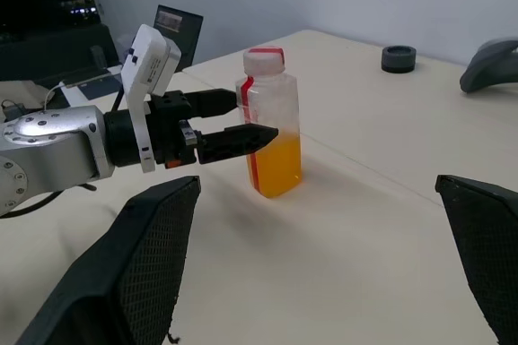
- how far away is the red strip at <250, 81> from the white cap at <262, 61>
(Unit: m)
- 0.023m
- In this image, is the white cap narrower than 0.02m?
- no
